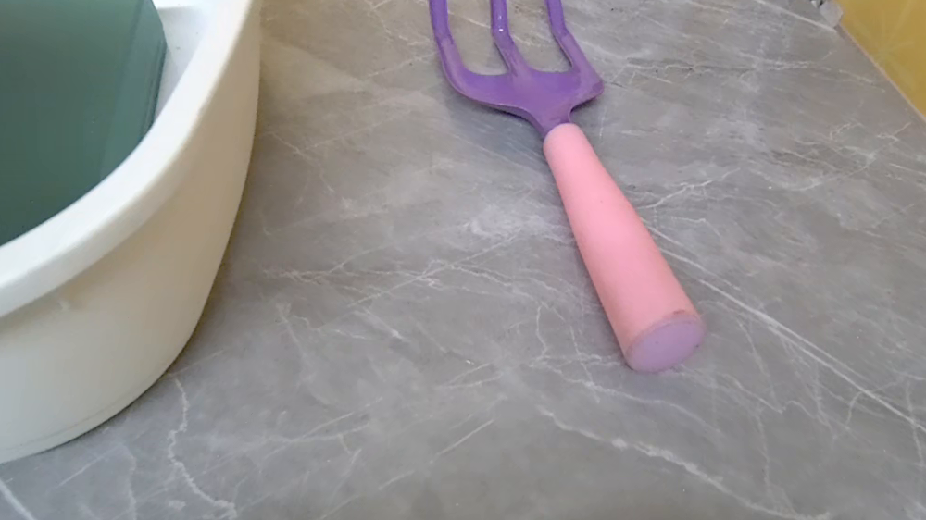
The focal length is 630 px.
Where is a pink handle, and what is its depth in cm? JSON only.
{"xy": [652, 317], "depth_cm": 19.1}
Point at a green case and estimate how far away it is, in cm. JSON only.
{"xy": [29, 113], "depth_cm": 21.7}
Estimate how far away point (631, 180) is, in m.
0.26
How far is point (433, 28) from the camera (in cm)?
30.8
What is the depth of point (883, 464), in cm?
19.2
